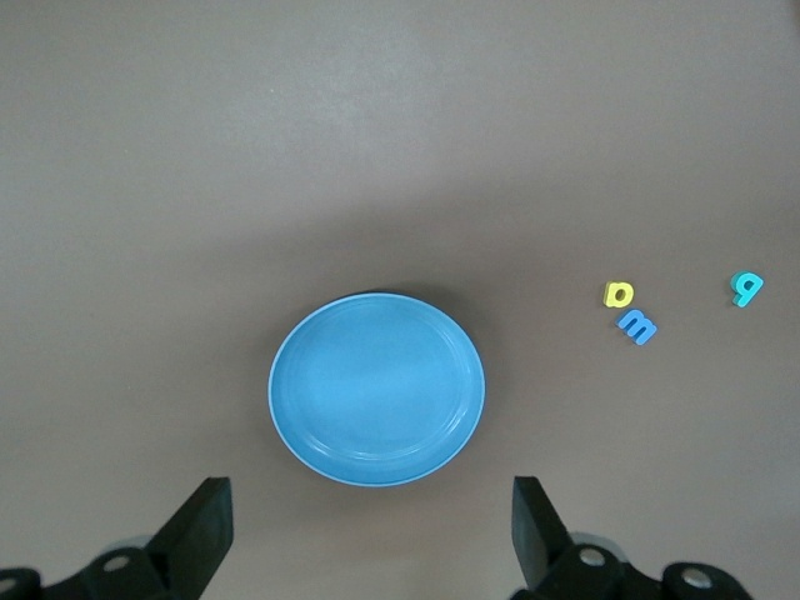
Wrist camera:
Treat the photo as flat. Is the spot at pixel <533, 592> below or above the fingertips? Below.
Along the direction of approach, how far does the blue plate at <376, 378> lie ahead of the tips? ~29.4 centimeters.
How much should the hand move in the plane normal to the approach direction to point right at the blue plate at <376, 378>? 1.6 centimeters to the left; 3.3 centimeters down.
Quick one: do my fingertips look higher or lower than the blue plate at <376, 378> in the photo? Lower.
